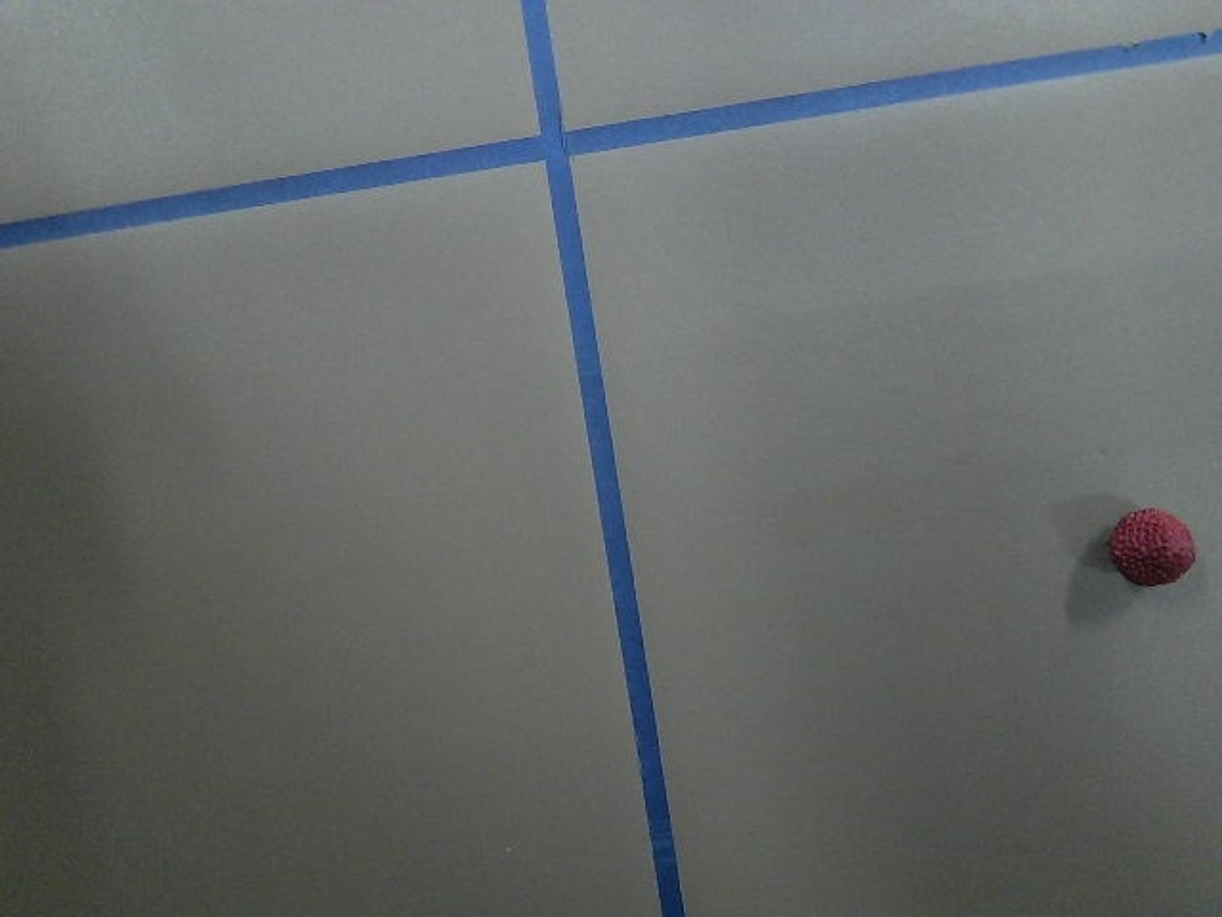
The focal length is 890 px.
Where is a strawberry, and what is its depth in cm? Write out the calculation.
Position in the image: (1150, 543)
Edge pixels: (1152, 509), (1152, 587)
Size in the image = 587 - 509 = 78 px
True size ≈ 3.1 cm
Depth = focal length · true size / size in the image = 890 · 3.1 / 78 = 35.4 cm
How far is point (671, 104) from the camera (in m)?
0.360
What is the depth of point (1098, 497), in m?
0.372
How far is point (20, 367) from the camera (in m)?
0.371
